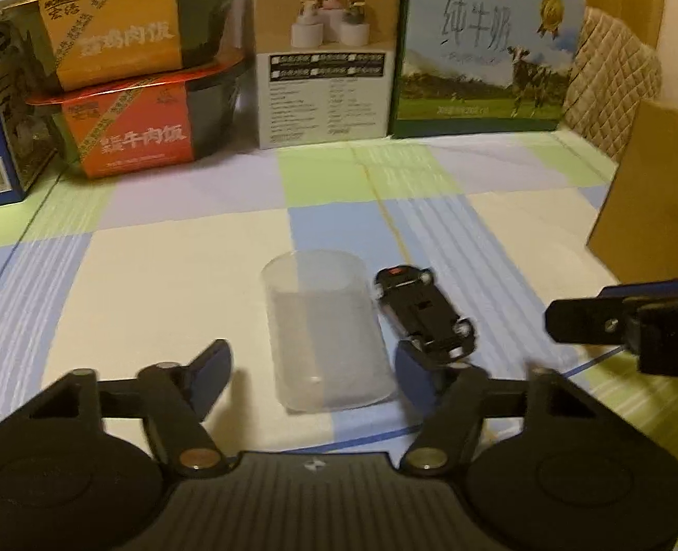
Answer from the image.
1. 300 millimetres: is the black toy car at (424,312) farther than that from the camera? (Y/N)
N
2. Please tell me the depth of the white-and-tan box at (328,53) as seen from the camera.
298 millimetres
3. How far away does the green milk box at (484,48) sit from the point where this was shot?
335 millimetres
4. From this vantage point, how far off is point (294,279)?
212 millimetres
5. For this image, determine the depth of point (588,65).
493 millimetres
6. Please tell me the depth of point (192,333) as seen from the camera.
191 millimetres
